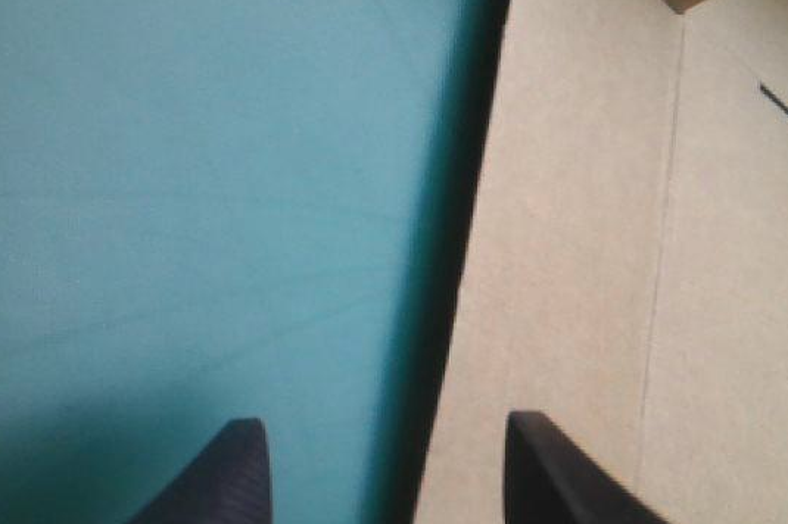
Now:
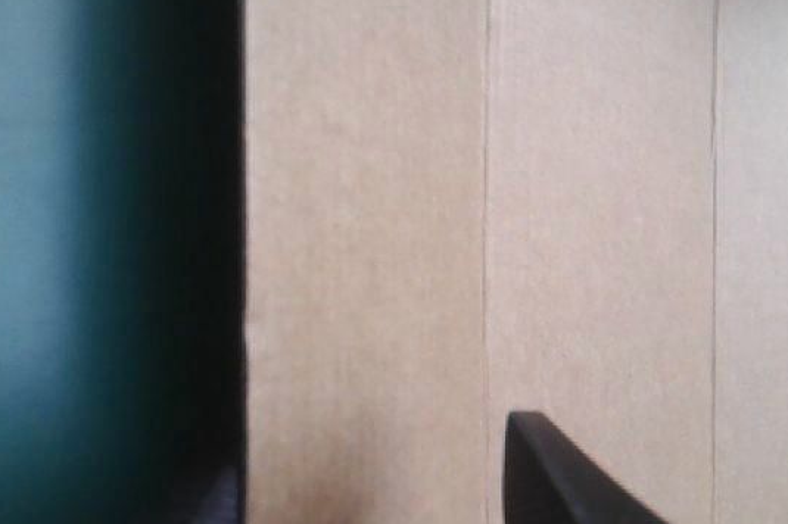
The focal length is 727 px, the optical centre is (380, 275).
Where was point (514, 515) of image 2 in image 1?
on the gripper
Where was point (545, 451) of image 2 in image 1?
on the gripper
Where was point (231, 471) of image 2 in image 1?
on the gripper
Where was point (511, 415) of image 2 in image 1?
on the gripper
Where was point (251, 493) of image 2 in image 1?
on the gripper
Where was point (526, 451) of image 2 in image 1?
on the gripper
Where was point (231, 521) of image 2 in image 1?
on the gripper
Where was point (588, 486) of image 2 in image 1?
on the gripper
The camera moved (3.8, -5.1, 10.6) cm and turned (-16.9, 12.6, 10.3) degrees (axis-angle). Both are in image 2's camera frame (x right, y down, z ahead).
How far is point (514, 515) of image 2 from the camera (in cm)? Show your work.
In image 1: it moves with the camera, so can't triangulate
Estimated depth ≈ 11.0 cm
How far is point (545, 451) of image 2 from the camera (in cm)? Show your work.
In image 1: it moves with the camera, so can't triangulate
Estimated depth ≈ 9.9 cm
